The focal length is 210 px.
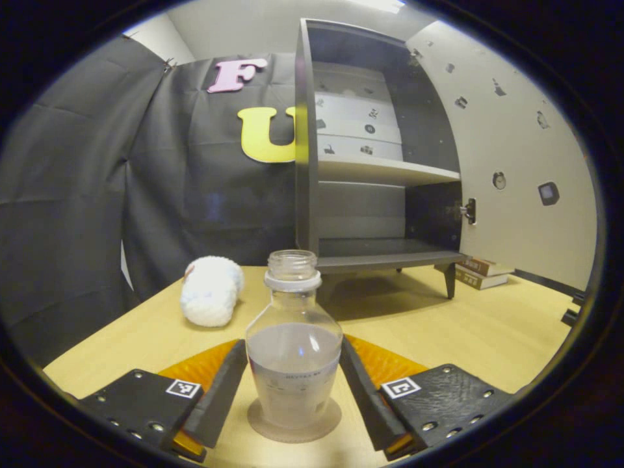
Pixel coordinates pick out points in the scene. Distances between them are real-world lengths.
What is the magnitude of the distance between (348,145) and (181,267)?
85.5 centimetres

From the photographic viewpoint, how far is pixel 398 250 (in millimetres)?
464

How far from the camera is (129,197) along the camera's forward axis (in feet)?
2.12

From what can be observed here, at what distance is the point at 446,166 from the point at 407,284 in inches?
16.51

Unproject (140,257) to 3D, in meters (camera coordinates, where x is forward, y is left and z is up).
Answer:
(0.686, 0.757, -0.117)

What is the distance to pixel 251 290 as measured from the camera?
549mm

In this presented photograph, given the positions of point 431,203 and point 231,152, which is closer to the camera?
point 431,203

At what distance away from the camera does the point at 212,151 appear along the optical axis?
2.401 ft

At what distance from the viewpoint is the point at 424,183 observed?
1.807 ft

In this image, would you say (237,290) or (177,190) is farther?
(177,190)

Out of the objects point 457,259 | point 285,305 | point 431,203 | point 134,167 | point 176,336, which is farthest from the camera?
point 134,167

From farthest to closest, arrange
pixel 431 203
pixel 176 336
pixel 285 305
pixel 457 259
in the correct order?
pixel 431 203
pixel 457 259
pixel 176 336
pixel 285 305

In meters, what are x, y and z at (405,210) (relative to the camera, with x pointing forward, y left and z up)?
(0.692, -0.341, 0.095)

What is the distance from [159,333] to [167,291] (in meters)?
0.25

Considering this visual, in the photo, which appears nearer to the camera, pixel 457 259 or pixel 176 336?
pixel 176 336

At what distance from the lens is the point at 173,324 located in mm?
319

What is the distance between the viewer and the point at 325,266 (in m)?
0.35

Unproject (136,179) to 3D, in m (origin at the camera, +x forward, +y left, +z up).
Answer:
(0.648, 0.774, 0.287)

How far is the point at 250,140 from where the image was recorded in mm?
754

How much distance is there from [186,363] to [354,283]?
578 millimetres

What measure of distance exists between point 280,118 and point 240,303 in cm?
83.7

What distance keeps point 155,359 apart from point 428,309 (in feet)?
1.90

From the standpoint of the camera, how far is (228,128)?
2.421 feet
